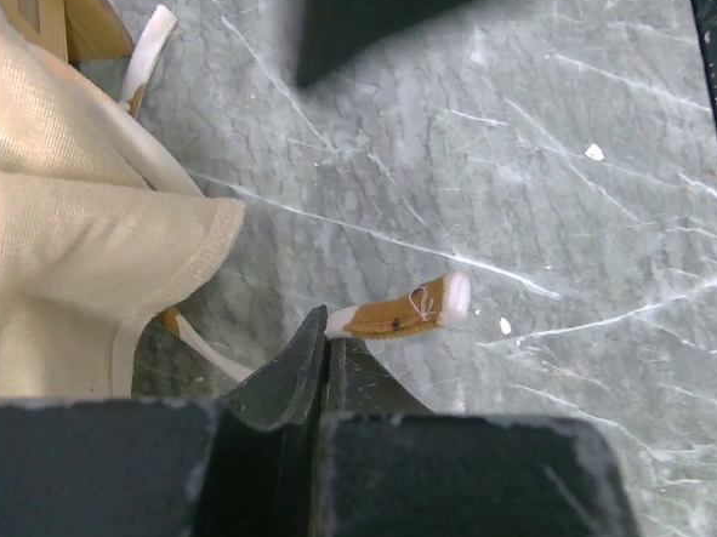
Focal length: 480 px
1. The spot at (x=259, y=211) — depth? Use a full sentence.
The depth of the spot at (x=259, y=211) is 9.1 inches.
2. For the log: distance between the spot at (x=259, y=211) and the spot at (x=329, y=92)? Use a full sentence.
A string stretched from the spot at (x=259, y=211) to the spot at (x=329, y=92) would measure 2.8 inches.
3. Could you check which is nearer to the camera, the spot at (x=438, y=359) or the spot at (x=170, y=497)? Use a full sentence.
Looking at the spot at (x=438, y=359) and the spot at (x=170, y=497), what sits nearer the lens is the spot at (x=170, y=497).
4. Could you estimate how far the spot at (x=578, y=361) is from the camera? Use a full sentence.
Relative to the camera, the spot at (x=578, y=361) sits at a depth of 9.3 inches.
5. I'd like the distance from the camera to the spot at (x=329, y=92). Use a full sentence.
From where the picture was taken, the spot at (x=329, y=92) is about 9.6 inches away.
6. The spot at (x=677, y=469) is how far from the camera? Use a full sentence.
The spot at (x=677, y=469) sits 9.2 inches from the camera.
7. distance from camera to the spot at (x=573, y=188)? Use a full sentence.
The camera sees the spot at (x=573, y=188) at a depth of 9.8 inches.
